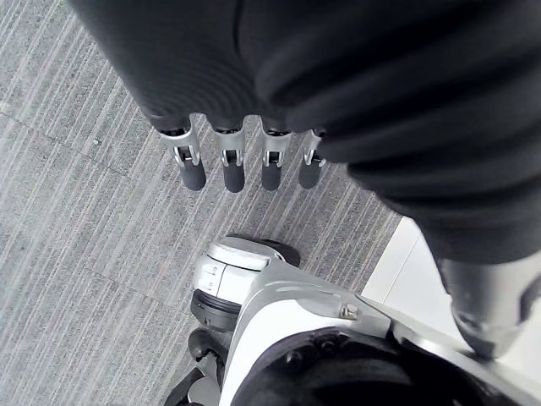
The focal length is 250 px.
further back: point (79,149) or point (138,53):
point (79,149)
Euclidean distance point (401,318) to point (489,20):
0.127 metres
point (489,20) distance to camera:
0.044 metres
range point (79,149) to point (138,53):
0.600 metres
